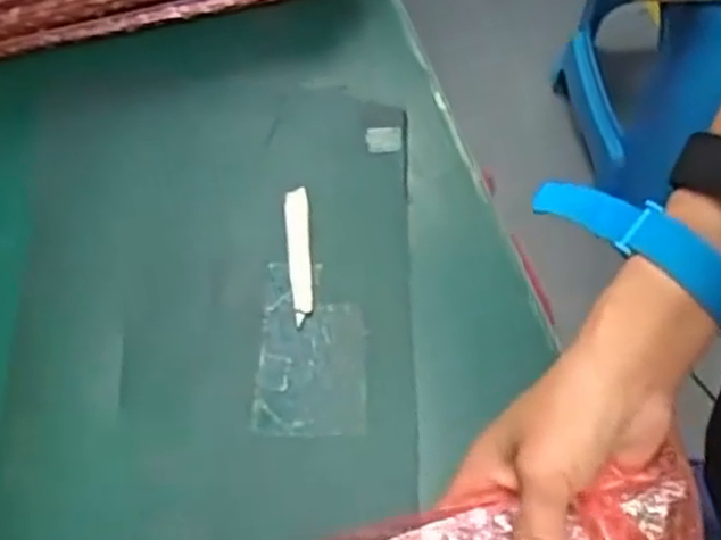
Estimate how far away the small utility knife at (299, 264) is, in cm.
47.2
